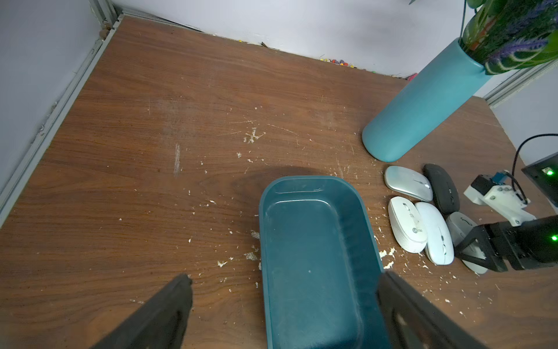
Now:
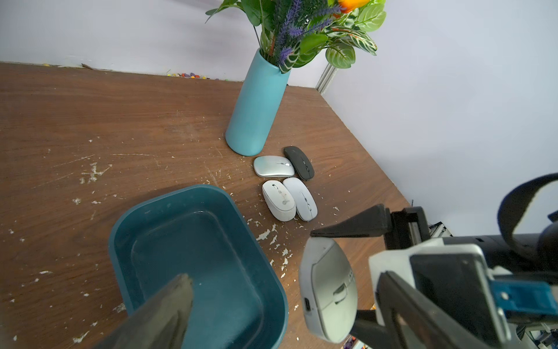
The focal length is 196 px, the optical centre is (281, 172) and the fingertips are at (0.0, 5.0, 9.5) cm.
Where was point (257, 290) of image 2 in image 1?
[361, 310]
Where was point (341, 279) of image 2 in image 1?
out of view
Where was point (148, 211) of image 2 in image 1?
[288, 185]
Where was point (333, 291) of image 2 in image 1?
out of view
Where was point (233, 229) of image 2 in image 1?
[354, 235]
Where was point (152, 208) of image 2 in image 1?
[291, 184]
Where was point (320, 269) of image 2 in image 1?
out of view
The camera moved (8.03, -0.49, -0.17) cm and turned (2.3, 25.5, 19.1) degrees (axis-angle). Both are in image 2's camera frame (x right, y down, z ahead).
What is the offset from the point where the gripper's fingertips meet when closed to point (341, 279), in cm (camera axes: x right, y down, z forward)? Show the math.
In image 1: out of view, so can't triangulate
Depth by eye ≈ 14.9 cm
Right of the camera ≈ 4.6 cm
Down from the camera ≈ 7.6 cm
Offset = (right, down, depth) - fingertips = (4.6, 7.6, 14.9) - (0.0, 5.0, 9.5) = (4.6, 2.6, 5.4) cm
If I closed now, would that point be between the fingertips? no
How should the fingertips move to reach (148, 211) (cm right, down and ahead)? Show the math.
In image 1: (288, 185)
Lens distortion: small
Without the rotation = (288, 185) rotated by (-2.3, -25.5, -19.1) degrees = (203, 207)
Shift in x = 203 - 148 = 55 px
Pixels from centre = 203 - 281 = -78 px
Depth = (focal length * move right - pixels from centre * move ahead) / shift = (196 * 8.03 - (-78) * (-0.17)) / 55 = (1573.88 - 13.26) / 55 = 1560.62 / 55 = 28.4 cm
Right of the camera ≈ -19.2 cm
Down from the camera ≈ 5.3 cm
Offset = (right, down, depth) - fingertips = (-19.2, 5.3, 28.4) - (0.0, 5.0, 9.5) = (-19.2, 0.3, 18.9) cm
If I closed now, would that point be between the fingertips? no
